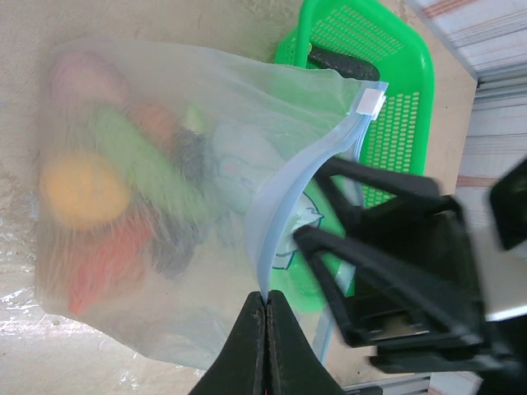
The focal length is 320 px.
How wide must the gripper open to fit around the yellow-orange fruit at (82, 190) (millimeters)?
about 68 millimeters
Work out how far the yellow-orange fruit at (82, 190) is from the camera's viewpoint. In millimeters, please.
about 303 millimeters
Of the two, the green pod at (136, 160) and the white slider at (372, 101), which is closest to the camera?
the white slider
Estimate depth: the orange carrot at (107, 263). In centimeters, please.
about 32.1 centimeters
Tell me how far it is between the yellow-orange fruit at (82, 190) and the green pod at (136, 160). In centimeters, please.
about 5.7 centimeters
